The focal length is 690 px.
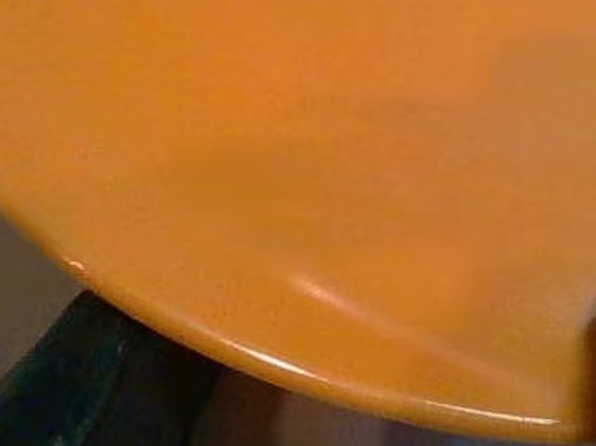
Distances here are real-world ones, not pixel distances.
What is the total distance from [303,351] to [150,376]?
1.6 cm

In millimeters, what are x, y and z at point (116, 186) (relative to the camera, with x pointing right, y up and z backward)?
(-20, 4, -81)

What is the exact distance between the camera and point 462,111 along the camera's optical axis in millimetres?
103

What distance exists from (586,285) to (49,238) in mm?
69

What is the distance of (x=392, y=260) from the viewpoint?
0.090 m

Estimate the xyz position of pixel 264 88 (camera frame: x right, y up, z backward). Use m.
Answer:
(-0.005, 0.019, -0.097)

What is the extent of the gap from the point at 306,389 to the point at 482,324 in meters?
0.027

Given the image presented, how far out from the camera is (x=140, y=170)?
0.275 feet

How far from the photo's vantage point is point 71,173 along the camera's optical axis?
0.079 metres

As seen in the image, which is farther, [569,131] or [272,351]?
[569,131]

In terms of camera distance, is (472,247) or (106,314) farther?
(472,247)

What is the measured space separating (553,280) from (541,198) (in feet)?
0.044

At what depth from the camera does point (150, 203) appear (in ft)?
0.267

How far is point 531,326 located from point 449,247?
1.5 centimetres

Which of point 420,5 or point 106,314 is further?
point 420,5

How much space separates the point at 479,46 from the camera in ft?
0.350

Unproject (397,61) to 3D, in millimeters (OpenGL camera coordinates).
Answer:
(15, 25, -104)

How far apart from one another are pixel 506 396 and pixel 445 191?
1.21 inches

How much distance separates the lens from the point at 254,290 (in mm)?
80

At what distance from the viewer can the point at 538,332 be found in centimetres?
8.8

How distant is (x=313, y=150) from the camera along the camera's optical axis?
9.5 cm
